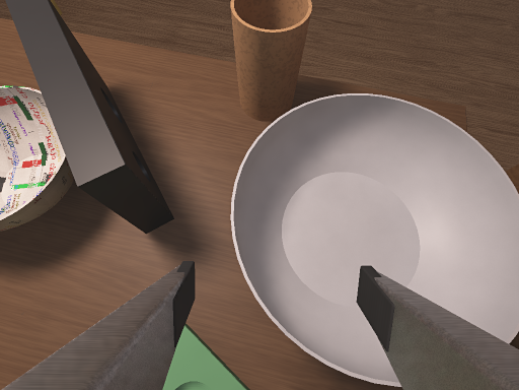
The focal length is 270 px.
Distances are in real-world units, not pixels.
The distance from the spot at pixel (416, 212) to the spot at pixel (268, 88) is 18.5 centimetres.
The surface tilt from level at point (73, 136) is 0 deg.
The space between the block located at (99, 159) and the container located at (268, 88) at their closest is 12.1 centimetres.
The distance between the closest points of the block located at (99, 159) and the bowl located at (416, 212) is 6.2 centimetres.
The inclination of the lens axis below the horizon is 67 deg.
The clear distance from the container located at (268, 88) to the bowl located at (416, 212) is 4.1 centimetres.
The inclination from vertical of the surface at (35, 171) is 90 deg.
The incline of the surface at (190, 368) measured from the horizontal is 0 deg.
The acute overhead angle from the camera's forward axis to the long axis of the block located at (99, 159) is 33 deg.
